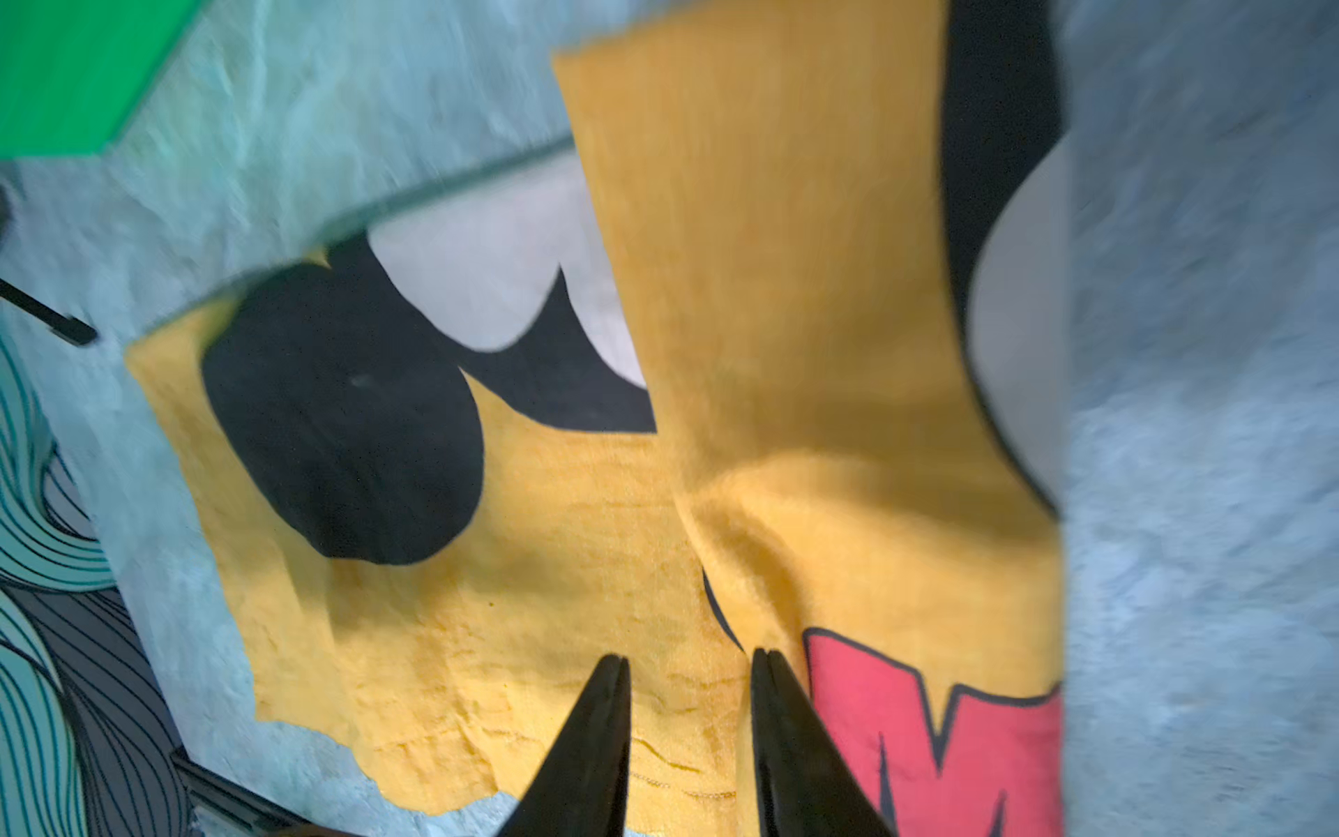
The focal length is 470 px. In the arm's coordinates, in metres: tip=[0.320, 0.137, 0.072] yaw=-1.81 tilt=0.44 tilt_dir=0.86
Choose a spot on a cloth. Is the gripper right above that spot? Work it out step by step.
Cloth: at (778, 501)
Spot straight below the gripper: (744, 550)
Offset right in the picture ≈ 0.009 m
Offset up in the picture ≈ 0.015 m
Picture right, in the arm's axes = (cos(yaw), sin(yaw)) = (cos(-1.81), sin(-1.81)) = (-0.237, -0.972)
Picture up, in the arm's axes = (-sin(yaw), cos(yaw)) = (0.972, -0.237)
Move = offset right × picture right + offset up × picture up = 0.009 × (-0.237, -0.972) + 0.015 × (0.972, -0.237) = (0.012, -0.012) m
Goal = tip + move = (0.320, 0.137) + (0.012, -0.012) = (0.332, 0.125) m
Length of the move = √(0.012² + (-0.012)²) = 0.017 m
Lined up (within 0.02 m)? 0.017 < 0.02, so yes
